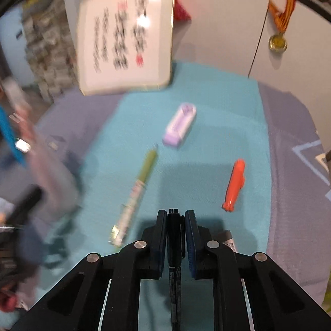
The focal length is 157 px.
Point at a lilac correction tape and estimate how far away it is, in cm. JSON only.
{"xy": [179, 124], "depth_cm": 20.0}
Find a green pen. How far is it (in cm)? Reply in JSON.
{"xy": [139, 193], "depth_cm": 16.5}
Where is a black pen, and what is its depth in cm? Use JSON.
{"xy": [174, 267], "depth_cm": 10.9}
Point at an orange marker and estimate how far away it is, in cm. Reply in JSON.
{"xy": [234, 184], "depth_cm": 17.0}
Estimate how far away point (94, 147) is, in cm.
19.9
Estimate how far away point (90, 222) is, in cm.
15.2
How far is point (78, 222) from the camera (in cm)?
15.0
